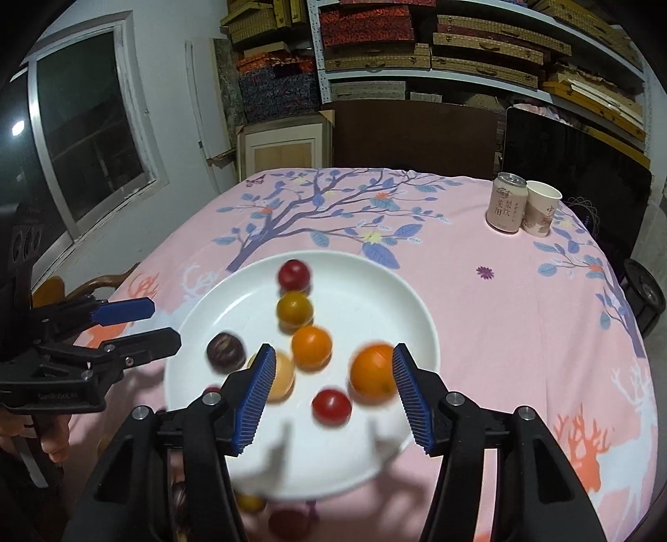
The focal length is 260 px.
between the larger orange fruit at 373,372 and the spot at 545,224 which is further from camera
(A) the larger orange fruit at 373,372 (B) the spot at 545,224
B
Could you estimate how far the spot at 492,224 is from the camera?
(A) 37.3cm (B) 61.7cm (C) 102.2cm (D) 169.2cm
A
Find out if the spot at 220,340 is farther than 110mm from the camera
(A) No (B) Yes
B
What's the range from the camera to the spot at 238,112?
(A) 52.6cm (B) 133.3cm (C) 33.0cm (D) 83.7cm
B
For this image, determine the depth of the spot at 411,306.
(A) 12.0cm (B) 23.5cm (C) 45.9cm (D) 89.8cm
B
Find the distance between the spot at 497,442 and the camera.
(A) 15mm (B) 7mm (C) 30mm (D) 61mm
D
